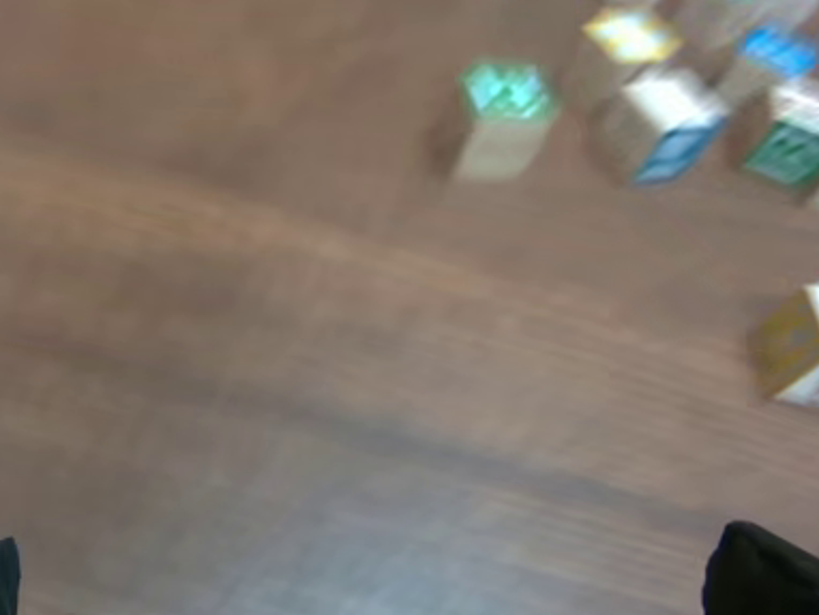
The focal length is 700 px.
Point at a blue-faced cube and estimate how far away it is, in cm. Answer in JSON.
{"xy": [661, 123], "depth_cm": 27.0}
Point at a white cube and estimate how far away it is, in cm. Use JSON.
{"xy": [631, 41], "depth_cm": 30.1}
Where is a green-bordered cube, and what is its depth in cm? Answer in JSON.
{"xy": [798, 123], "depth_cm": 29.1}
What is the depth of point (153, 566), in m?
0.163
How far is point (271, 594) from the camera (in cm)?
16.5
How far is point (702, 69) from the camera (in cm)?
36.5
